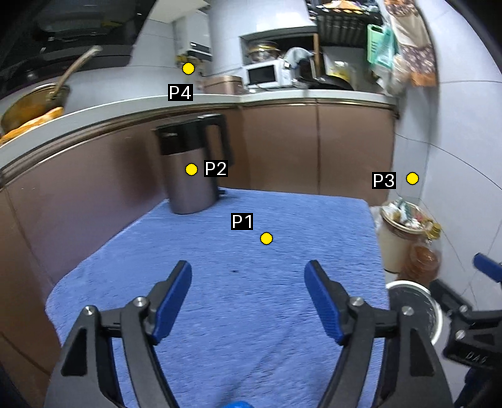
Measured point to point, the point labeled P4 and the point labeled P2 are 1.394 m apart.
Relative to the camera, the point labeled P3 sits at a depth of 0.696 m.
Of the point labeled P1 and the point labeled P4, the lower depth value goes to the point labeled P1.
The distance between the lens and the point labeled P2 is 0.461 m.
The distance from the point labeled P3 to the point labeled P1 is 0.879 m.
